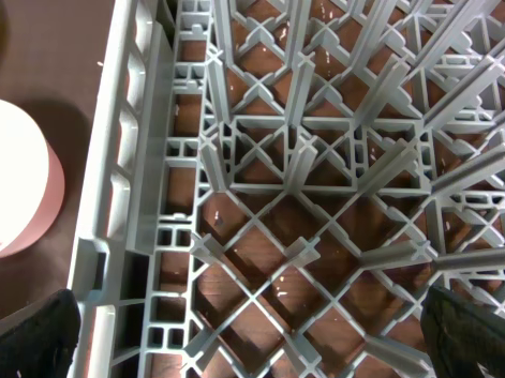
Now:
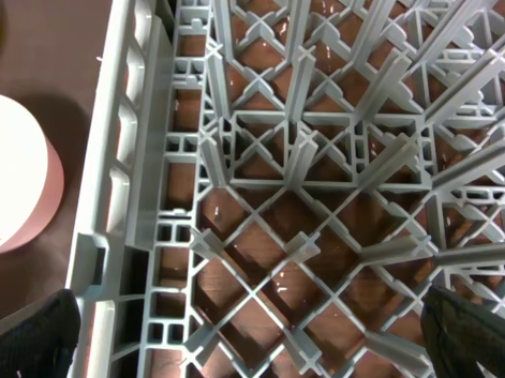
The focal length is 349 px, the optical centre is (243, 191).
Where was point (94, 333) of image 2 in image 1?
[95, 337]
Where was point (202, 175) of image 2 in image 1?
[202, 179]
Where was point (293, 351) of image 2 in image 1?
[293, 356]
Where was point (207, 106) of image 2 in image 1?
[207, 111]
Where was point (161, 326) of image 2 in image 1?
[161, 330]
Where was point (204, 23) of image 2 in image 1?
[204, 28]
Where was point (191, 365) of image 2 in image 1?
[191, 370]
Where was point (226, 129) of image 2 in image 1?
[226, 133]
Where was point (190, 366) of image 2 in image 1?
[190, 371]
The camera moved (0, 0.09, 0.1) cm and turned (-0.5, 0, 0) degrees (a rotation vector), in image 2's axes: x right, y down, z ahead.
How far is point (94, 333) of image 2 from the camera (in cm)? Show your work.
Match in image 1: (95, 337)
Lens distortion: small
With the camera's turn undone = (95, 337) rotated by (0.5, 0, 0) degrees = (96, 333)
Disparity in x = 96 − 94 = 2 px, too small to triangulate
Estimated depth ≈ 18.2 cm
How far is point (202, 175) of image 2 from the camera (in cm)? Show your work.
Match in image 1: (202, 179)
Lens distortion: small
With the camera's turn undone = (202, 179) rotated by (0.5, 0, 0) degrees = (202, 176)
Disparity in y = 176 − 175 = 1 px, too small to triangulate
Estimated depth ≈ 25.9 cm
